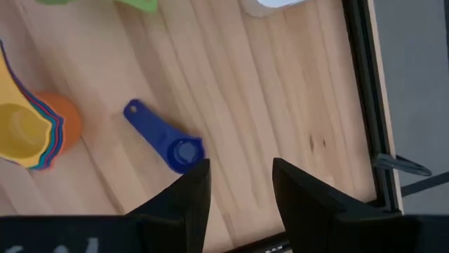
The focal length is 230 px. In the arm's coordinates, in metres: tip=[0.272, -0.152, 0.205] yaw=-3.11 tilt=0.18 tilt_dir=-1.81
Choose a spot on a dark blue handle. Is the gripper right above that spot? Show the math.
Dark blue handle: at (178, 147)
Where the gripper would land: (221, 112)
Gap right in the picture: about -0.058 m
Gap up in the picture: about -0.044 m
Picture right, in the arm's axes = (cos(yaw), sin(yaw)) = (cos(-3.11), sin(-3.11)) = (-1.000, -0.032)
Picture up, in the arm's axes = (-sin(yaw), cos(yaw)) = (0.032, -1.000)
Move = gap right * picture right + gap up * picture up = -0.058 * (-1.000, -0.032) + (-0.044) * (0.032, -1.000) = (0.057, 0.046) m
Target = tip + move = (0.272, -0.152) + (0.057, 0.046) = (0.329, -0.106) m
Length of the move = sqrt(0.057^2 + 0.046^2) = 0.073 m
Lined up (within 0.02 m)? 0.073 >= 0.02, so no
